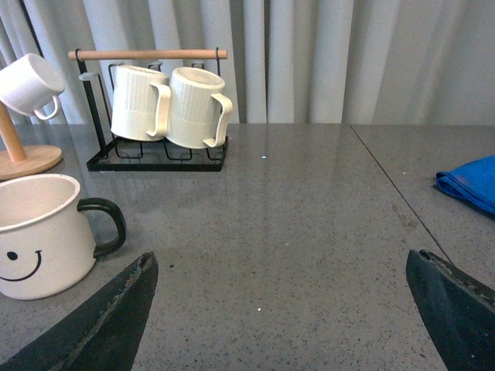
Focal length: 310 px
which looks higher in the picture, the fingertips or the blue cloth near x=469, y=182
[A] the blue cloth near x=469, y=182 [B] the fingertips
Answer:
A
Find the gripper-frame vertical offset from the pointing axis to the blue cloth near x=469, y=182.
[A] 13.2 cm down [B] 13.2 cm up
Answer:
A
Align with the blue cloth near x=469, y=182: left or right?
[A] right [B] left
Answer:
A
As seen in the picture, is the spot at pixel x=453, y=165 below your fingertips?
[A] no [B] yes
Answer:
A
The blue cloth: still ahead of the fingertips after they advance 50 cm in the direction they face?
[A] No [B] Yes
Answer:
A
